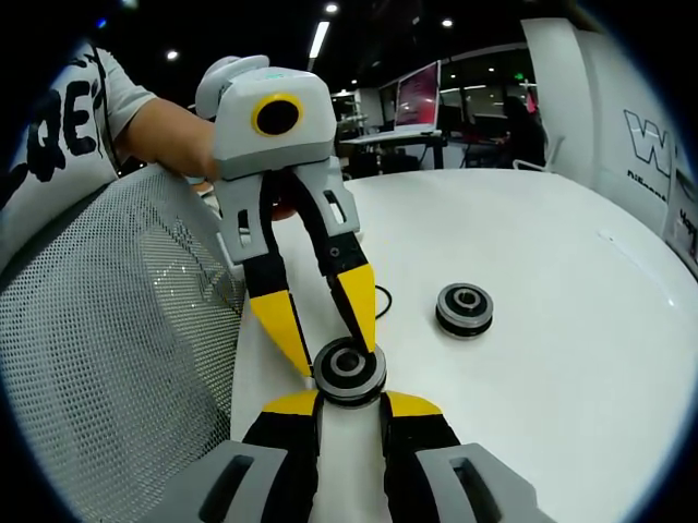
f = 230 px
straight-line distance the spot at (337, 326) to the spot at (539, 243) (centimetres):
27.1
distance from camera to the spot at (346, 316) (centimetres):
13.3
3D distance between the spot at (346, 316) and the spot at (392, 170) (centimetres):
254.0
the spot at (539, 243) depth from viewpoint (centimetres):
22.2
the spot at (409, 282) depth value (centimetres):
19.8
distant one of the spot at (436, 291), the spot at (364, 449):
spot at (436, 291)
